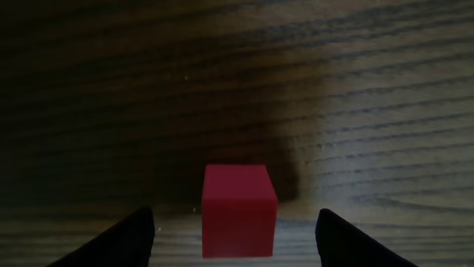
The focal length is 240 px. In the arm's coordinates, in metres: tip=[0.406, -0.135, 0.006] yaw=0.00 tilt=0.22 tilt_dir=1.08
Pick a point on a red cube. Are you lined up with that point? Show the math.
Red cube: pixel (238, 211)
Where the gripper would land: (232, 223)
Gap right in the image: about 0.002 m
Gap up in the image: about 0.016 m
Image right, in the arm's axes = (cos(yaw), sin(yaw)) = (cos(0.00), sin(0.00)) = (1.000, 0.000)
Image up, in the arm's axes = (-sin(yaw), cos(yaw)) = (0.000, 1.000)
Move = gap right * image right + gap up * image up = 0.002 * (1.000, 0.000) + 0.016 * (0.000, 1.000) = (0.002, 0.016) m
Goal = tip + move = (0.406, -0.135) + (0.002, 0.016) = (0.408, -0.119) m
Length of the move = sqrt(0.002^2 + 0.016^2) = 0.016 m
Lined up (within 0.02 m)? 0.016 < 0.02, so yes
